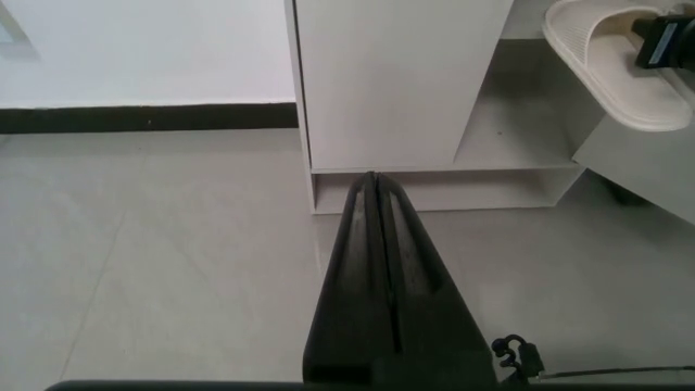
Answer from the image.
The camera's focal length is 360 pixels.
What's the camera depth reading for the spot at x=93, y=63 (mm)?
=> 745 millimetres
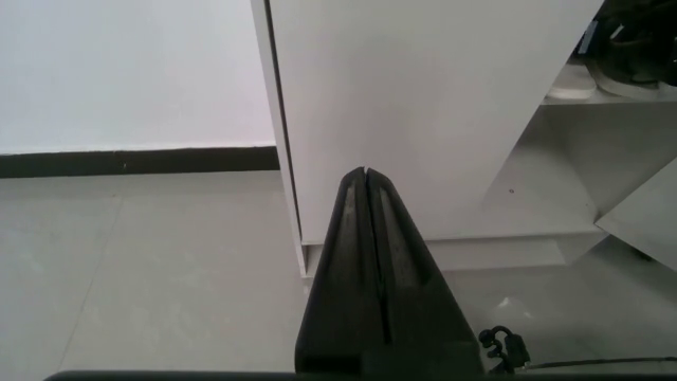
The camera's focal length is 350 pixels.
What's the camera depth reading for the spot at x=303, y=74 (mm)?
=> 293 millimetres
